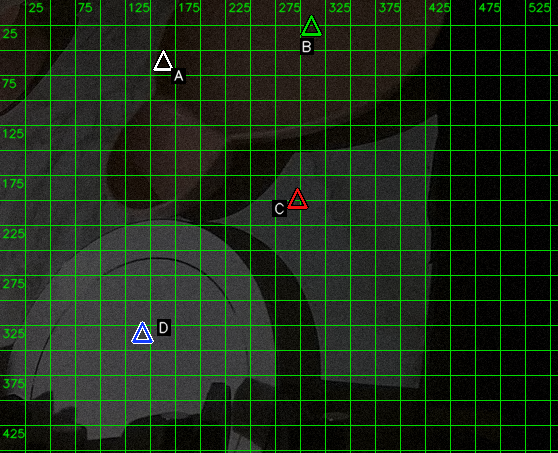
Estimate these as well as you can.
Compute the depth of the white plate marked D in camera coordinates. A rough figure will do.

192mm.

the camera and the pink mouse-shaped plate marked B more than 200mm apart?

Yes.

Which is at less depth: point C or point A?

Point C.

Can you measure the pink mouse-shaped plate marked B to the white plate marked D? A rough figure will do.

183mm.

